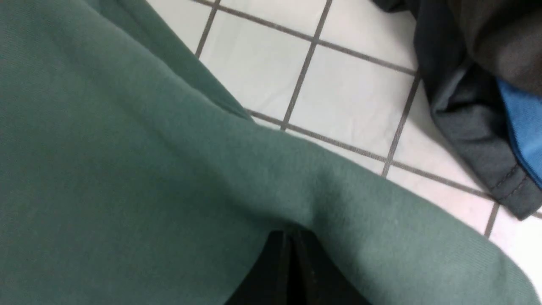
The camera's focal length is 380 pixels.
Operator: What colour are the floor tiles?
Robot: White
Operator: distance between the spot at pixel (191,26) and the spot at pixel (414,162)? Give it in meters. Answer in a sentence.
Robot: Measured in 3D, the distance from the spot at pixel (191,26) to the spot at pixel (414,162) is 0.122 m.
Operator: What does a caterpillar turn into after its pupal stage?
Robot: A caterpillar turns into a butterfly or a moth.
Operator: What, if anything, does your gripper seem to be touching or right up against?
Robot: The large green fabric
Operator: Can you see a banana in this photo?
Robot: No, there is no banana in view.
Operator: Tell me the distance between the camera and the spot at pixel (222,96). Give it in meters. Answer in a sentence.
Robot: The spot at pixel (222,96) has a depth from the camera of 0.172 m.
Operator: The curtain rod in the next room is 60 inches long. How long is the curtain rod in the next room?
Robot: The curtain rod is 60 inches long.
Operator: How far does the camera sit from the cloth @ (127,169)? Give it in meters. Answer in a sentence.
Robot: The cloth @ (127,169) sits 0.162 m from the camera.
